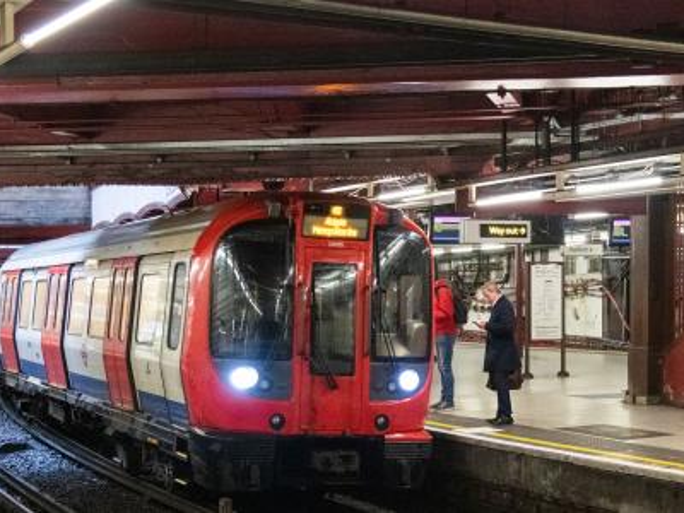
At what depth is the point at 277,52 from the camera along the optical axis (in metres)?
8.51

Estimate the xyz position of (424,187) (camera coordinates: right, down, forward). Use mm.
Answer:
(915, -764, 13097)

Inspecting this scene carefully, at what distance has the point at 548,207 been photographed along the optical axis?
55.0 ft

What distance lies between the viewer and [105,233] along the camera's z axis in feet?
42.2

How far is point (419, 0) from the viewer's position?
7.77 metres

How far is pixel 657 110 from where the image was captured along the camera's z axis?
10.3m

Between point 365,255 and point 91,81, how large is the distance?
2.58 m

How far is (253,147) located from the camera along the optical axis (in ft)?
43.6

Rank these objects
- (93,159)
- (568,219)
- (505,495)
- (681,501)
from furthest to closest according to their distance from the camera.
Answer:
(568,219), (93,159), (505,495), (681,501)

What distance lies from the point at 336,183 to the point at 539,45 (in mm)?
10925

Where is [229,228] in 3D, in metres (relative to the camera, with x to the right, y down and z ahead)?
(-0.89, -0.22, 9.50)

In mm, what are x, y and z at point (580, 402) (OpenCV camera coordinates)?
(2855, 1751, 14135)

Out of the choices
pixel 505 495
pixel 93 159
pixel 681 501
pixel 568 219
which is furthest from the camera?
pixel 568 219

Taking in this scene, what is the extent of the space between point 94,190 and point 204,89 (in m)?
29.6

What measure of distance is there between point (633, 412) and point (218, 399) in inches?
226

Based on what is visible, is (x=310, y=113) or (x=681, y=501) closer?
(x=681, y=501)

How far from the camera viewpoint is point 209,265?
9.45 metres

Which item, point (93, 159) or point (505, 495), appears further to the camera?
point (93, 159)

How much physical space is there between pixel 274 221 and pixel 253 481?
2069 millimetres

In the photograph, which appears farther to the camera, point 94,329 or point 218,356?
point 94,329

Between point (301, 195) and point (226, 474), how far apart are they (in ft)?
7.53

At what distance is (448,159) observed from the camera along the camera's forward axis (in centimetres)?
1410

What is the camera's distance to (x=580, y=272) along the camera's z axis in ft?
81.2
